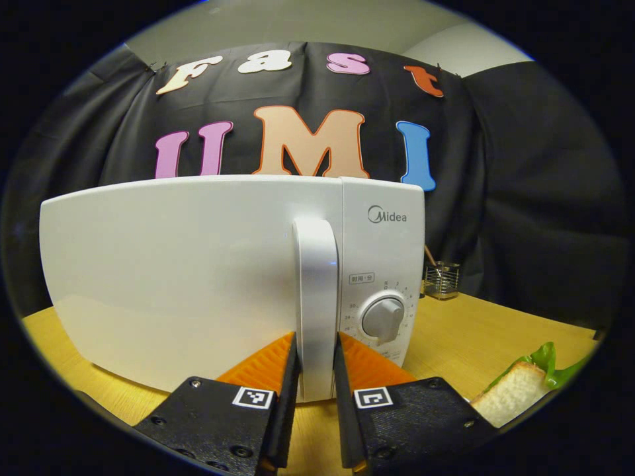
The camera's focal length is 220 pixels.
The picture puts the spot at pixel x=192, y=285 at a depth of 4.5 inches.
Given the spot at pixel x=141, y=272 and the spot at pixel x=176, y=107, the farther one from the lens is the spot at pixel x=176, y=107.
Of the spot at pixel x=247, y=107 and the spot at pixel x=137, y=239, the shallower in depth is the spot at pixel x=137, y=239.
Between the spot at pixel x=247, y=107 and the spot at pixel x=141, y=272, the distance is 27.3 inches.
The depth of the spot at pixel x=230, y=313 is 4.7 inches.
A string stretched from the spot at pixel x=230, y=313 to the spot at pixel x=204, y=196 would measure 3.4 inches.
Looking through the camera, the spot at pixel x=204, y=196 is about 4.4 inches away.
